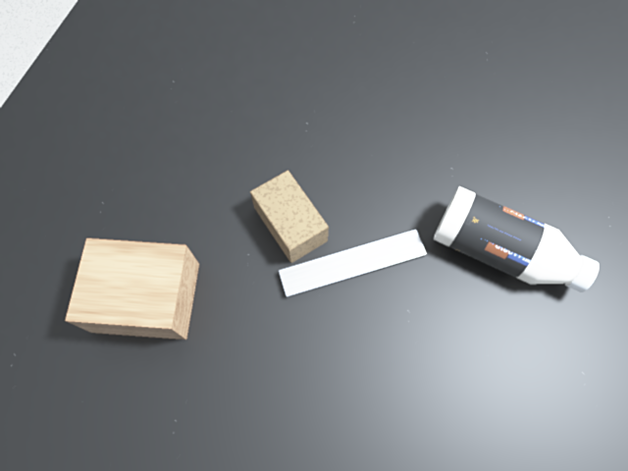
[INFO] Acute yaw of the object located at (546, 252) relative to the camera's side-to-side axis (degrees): 27 degrees
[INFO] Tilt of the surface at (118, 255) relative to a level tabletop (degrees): 0 degrees
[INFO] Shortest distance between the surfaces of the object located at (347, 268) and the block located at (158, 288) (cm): 8 cm
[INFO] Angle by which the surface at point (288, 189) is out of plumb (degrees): 90 degrees
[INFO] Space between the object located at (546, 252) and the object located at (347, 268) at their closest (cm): 1 cm
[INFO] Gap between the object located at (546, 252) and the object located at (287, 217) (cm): 10 cm
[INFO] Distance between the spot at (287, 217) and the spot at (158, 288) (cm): 13 cm
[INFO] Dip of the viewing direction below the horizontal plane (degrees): 68 degrees
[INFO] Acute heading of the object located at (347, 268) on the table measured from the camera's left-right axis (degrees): 17 degrees
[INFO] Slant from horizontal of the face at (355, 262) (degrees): 0 degrees
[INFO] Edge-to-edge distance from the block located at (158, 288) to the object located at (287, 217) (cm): 7 cm
